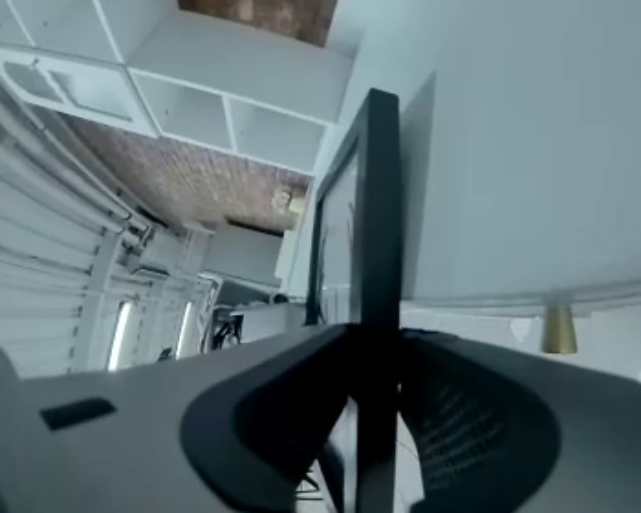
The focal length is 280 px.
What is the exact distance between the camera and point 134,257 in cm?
349.7

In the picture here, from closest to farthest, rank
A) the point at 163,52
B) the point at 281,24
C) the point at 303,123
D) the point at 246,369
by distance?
1. the point at 246,369
2. the point at 163,52
3. the point at 281,24
4. the point at 303,123

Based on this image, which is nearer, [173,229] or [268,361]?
[268,361]

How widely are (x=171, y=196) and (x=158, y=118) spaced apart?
6.678 feet

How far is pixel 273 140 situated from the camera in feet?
2.65

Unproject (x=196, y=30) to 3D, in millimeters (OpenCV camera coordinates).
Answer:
(-333, -529, 524)

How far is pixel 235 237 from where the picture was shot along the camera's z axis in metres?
2.87

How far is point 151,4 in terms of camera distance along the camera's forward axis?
440mm

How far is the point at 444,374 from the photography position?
0.09 metres

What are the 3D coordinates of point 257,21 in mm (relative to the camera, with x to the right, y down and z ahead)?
(-210, -649, 611)

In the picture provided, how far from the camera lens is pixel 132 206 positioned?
2900mm

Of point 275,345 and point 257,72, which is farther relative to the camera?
point 257,72

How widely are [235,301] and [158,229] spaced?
388.3 centimetres

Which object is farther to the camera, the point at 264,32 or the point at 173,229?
the point at 173,229

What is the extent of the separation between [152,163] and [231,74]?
167.4 cm

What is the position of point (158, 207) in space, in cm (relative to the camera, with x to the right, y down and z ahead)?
(-186.1, -47.7, 299.6)

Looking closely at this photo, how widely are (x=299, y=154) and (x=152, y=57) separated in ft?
1.57

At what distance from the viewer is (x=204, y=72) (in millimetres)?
514

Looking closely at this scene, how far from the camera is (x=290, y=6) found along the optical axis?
21.65 inches

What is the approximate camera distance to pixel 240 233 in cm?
288.2

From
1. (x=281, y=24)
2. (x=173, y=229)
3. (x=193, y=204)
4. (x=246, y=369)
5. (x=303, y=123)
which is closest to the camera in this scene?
(x=246, y=369)

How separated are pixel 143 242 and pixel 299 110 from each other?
3.58 meters

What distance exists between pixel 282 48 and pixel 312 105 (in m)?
0.19
